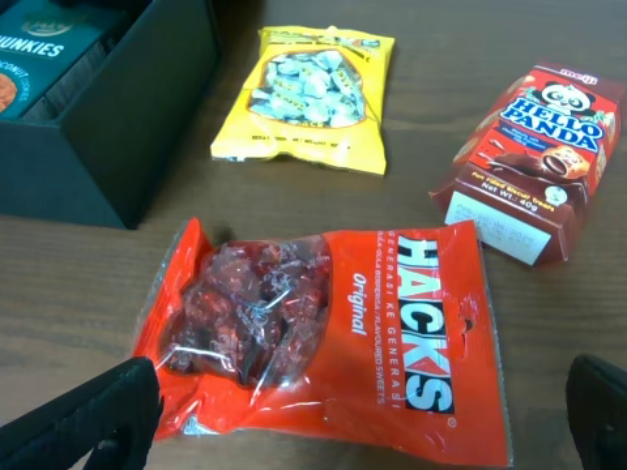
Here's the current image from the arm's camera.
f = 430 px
(1) Lining up with the Hello Panda pack seen at (533, 157) — what's the left/right and up/down move for the gripper? Reply in plain English.
Solution: Jog 3.8 inches to the right and 0.5 inches up.
(2) how far forward must the claw go to be level with the Hello Panda pack seen at (533, 157)
Reply in plain English.
Solution: About 6.2 inches.
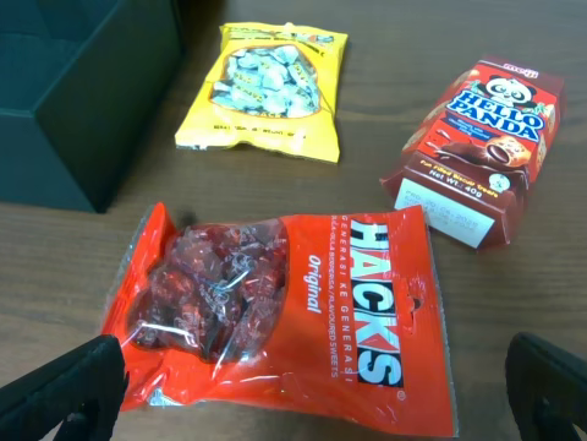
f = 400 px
(3) Lining up with the Hello Panda pack — what's the left/right and up/down move for the gripper? Reply in plain English.
Solution: Jog 3.9 inches to the right and 0.6 inches up.
(4) how far forward must the claw go to be level with the Hello Panda pack
Reply in plain English.
Solution: About 6.3 inches.
